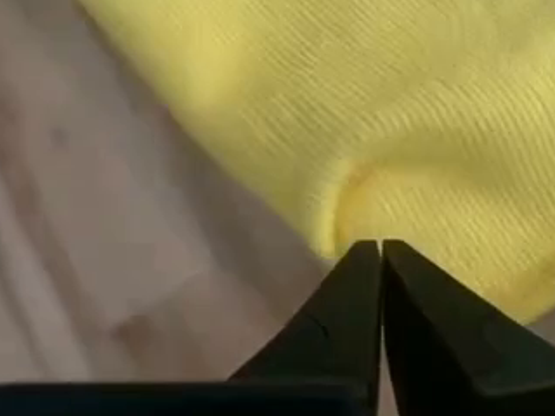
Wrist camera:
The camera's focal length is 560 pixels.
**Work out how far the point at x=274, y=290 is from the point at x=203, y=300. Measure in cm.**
2 centimeters

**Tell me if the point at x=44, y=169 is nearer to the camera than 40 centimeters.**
yes

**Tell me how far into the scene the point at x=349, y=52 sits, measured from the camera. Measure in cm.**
15 centimeters

